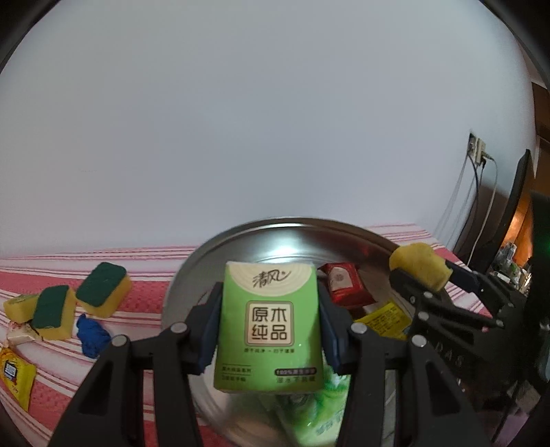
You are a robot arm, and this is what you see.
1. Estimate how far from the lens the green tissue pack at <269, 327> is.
9.0 cm
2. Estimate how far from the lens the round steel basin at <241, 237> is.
24.7 cm
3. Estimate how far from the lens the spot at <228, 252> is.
23.5 cm
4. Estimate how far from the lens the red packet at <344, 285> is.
22.2 cm
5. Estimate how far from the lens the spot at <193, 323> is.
8.1 cm
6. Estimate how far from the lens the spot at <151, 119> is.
22.6 cm
